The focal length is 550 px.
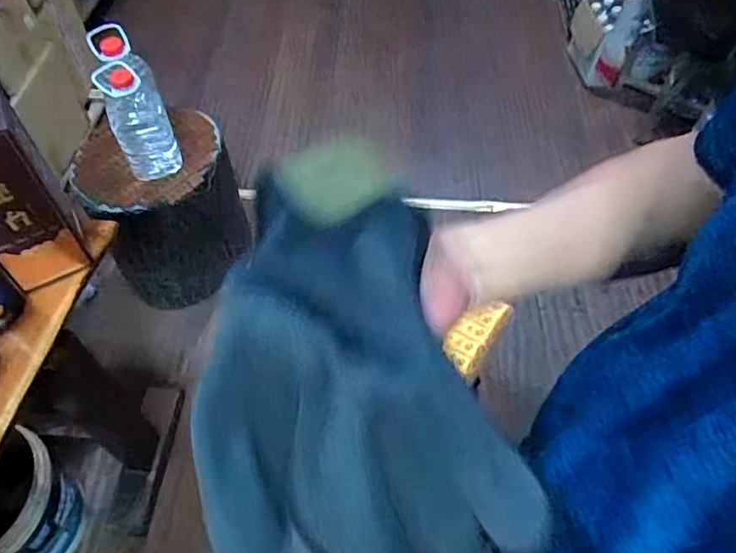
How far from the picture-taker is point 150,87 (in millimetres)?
1194

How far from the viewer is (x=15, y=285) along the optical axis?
764mm

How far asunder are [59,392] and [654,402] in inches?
49.83

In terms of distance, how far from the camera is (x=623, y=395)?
33.8 cm

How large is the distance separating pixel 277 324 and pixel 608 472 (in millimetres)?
205

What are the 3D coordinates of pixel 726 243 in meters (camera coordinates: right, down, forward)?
(0.177, -0.018, 0.294)

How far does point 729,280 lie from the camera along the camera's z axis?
0.279 m

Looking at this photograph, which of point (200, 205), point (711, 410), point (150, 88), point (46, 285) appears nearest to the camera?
point (711, 410)

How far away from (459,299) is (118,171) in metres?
1.200

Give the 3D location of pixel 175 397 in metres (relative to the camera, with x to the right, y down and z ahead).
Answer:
(-0.502, 0.312, 1.418)

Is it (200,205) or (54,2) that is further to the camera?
(54,2)

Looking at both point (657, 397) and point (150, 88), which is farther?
point (150, 88)

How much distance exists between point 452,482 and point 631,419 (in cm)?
10.5

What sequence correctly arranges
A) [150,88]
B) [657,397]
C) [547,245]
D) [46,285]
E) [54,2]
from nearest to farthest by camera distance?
[657,397], [547,245], [46,285], [150,88], [54,2]

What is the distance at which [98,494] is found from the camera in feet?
4.175

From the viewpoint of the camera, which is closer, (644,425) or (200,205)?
(644,425)

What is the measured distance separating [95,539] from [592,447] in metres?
1.275

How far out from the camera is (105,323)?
1.495 m

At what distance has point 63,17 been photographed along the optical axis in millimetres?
1760

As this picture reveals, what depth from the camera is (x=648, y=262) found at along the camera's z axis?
1.358ft

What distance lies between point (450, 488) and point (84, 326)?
53.97 inches

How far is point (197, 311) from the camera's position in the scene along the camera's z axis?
5.278ft

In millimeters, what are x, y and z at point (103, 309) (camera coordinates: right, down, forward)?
(-752, 93, 1521)
